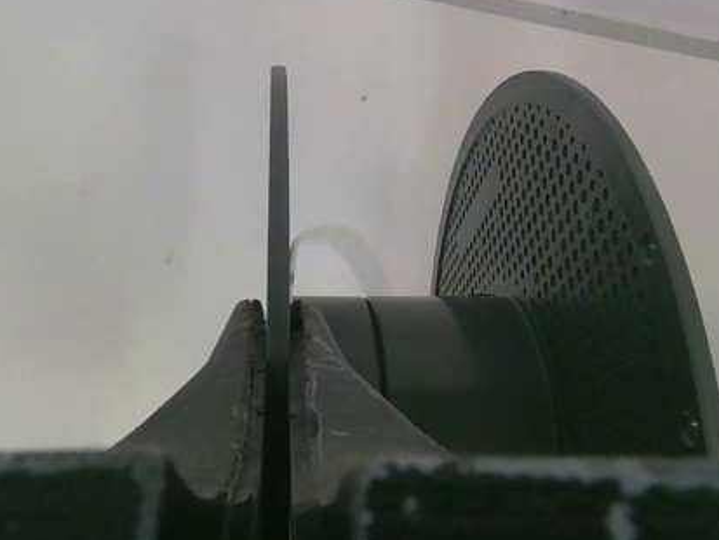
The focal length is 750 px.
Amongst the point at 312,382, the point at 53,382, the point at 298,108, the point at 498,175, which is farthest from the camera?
the point at 298,108

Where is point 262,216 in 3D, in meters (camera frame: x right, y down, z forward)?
(-0.065, -0.035, 0.489)

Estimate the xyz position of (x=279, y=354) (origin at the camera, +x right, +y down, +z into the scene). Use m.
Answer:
(-0.013, 0.013, 0.114)

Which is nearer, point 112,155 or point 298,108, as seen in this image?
point 112,155

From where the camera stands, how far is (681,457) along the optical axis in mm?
124

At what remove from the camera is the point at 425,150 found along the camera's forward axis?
1.746ft

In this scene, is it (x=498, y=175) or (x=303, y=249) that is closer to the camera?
(x=498, y=175)

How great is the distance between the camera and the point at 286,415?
0.300ft

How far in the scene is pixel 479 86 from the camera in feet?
1.849

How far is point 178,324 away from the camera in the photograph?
451 millimetres

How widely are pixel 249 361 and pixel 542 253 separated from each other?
0.094m

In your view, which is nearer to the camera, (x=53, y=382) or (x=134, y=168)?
(x=53, y=382)

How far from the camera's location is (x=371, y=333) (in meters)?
0.184

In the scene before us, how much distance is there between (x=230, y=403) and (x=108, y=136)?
43.5cm

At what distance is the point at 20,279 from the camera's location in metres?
0.440

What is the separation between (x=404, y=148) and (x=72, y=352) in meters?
0.261

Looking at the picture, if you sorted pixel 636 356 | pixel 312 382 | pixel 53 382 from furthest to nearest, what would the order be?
pixel 53 382, pixel 636 356, pixel 312 382

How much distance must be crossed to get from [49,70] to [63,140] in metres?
0.058

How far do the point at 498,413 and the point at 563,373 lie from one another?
1.7cm

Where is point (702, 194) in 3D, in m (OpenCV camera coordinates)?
(0.248, -0.056, 0.567)

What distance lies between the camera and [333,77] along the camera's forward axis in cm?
54.0

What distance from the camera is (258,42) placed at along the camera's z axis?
0.539 metres

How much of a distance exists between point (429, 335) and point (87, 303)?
318 millimetres
